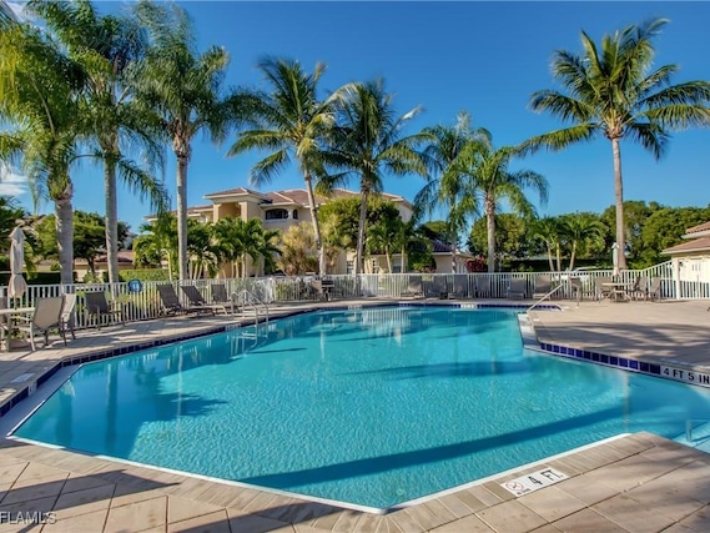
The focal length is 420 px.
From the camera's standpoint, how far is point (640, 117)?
55.5 feet

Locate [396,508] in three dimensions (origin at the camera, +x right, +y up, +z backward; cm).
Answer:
(28, -162, -281)

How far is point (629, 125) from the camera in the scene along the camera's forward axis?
17.2 m

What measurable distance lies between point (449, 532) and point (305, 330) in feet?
34.4

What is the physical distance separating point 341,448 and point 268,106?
16.6 m

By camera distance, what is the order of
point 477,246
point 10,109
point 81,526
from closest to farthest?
point 81,526, point 10,109, point 477,246

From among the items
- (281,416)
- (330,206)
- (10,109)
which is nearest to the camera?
(281,416)

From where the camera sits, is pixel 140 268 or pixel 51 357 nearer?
pixel 51 357

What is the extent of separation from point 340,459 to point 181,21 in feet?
50.9

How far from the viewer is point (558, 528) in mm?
2424

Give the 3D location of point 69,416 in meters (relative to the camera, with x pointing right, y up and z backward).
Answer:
(-3.72, -1.95, -5.62)

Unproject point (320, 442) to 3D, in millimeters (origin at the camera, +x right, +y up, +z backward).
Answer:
(-382, -1954, -4688)

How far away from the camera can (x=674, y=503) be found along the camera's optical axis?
2.63 m

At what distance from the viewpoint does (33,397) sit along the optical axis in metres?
6.03

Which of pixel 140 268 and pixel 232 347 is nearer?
pixel 232 347

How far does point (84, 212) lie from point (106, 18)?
35063mm

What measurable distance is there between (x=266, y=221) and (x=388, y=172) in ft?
51.3

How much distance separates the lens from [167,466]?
13.6ft

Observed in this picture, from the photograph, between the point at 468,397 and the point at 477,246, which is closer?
the point at 468,397

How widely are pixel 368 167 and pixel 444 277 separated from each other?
646 cm

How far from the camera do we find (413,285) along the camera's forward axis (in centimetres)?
2064

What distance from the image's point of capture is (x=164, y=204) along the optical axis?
13.1 meters

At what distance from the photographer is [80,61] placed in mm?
12004
